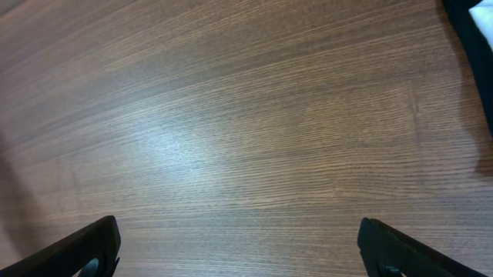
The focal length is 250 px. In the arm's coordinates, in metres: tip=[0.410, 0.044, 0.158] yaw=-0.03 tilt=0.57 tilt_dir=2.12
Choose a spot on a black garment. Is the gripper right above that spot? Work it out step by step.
Black garment: pixel (474, 42)
Going straight down, the gripper lands at: (300, 178)
Error right in the image: about 0.141 m
Error up in the image: about 0.116 m
Image right, in the arm's axes = (cos(yaw), sin(yaw)) = (cos(-0.03), sin(-0.03)) = (1.000, -0.030)
Image up, in the arm's axes = (-sin(yaw), cos(yaw)) = (0.030, 1.000)
Move = error right * image right + error up * image up = 0.141 * (1.000, -0.030) + 0.116 * (0.030, 1.000) = (0.144, 0.112) m
Target = tip + move = (0.410, 0.044) + (0.144, 0.112) = (0.554, 0.156) m
Length of the move = sqrt(0.144^2 + 0.112^2) = 0.182 m
Lined up (within 0.02 m)? 0.182 >= 0.02, so no
